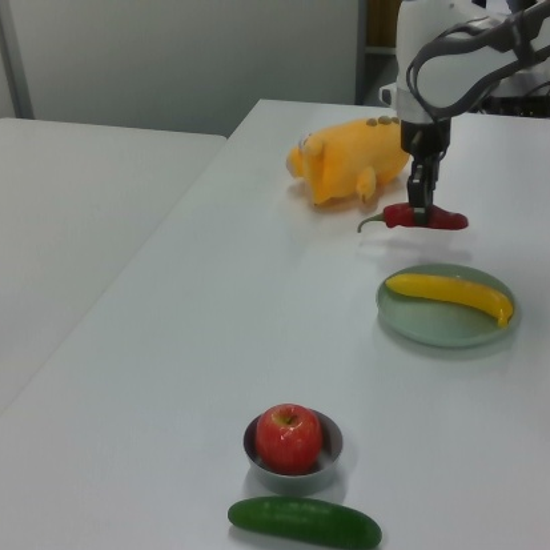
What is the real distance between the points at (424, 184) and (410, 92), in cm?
13.9
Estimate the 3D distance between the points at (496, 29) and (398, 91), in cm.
22.6
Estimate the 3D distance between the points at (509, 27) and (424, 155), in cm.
28.2
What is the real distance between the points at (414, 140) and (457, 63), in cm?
21.0
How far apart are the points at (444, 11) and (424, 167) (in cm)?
23.2
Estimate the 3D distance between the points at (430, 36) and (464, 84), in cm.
13.2
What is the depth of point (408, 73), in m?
1.172
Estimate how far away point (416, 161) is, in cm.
124.6
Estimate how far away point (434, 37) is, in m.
1.125
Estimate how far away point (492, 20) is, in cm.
108.9
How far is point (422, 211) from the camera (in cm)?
129.9
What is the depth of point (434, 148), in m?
1.229
